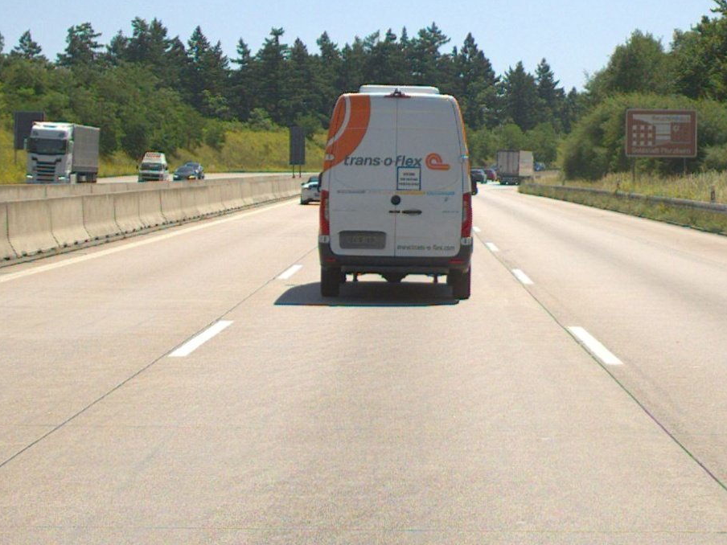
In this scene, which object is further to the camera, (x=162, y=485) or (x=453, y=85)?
(x=453, y=85)

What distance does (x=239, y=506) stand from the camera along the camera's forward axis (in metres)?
12.9

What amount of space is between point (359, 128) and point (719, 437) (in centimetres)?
1670

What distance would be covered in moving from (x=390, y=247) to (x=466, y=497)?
19866 mm

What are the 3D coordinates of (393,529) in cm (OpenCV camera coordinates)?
(14, 113, 1221)

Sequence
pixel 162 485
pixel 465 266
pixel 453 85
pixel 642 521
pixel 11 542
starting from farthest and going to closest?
1. pixel 453 85
2. pixel 465 266
3. pixel 162 485
4. pixel 642 521
5. pixel 11 542

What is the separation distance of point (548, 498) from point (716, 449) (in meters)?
2.92

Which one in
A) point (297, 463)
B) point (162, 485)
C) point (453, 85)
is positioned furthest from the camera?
point (453, 85)

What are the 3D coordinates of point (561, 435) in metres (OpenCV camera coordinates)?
(1.22, 0.99, 16.91)

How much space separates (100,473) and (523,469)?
7.47 ft

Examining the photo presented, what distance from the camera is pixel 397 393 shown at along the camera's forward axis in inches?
786

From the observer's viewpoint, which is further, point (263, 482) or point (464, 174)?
point (464, 174)

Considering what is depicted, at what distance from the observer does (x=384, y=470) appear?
48.2 ft

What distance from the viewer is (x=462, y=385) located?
20.9 m

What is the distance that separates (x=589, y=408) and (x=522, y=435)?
2024 millimetres

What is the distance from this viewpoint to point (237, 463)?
49.1 ft

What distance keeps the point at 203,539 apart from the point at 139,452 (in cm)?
374

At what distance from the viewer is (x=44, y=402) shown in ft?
62.0

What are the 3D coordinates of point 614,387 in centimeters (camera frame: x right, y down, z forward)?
(190, 86, 2083)

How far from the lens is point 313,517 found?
12519mm

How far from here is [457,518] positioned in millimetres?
12566

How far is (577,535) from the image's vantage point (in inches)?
475

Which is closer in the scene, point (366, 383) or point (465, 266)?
point (366, 383)
